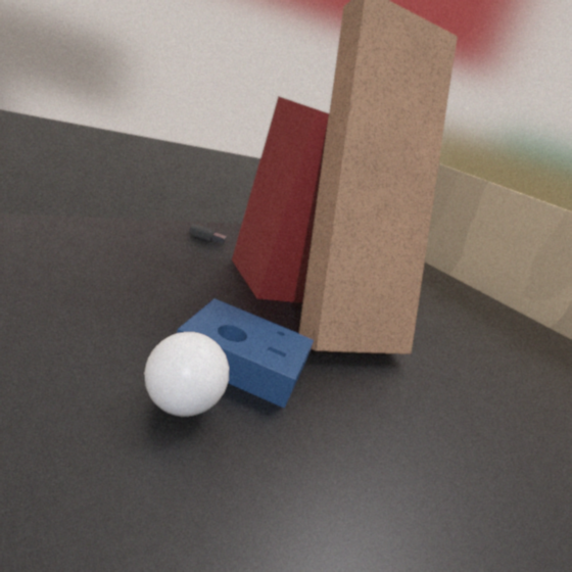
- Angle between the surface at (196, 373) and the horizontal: 52 deg
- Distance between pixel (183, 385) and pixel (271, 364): 6.2 cm
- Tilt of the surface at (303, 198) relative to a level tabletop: 90 deg
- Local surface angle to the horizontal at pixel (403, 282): 67 deg
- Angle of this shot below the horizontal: 22 deg
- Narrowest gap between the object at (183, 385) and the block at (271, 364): 1.3 cm
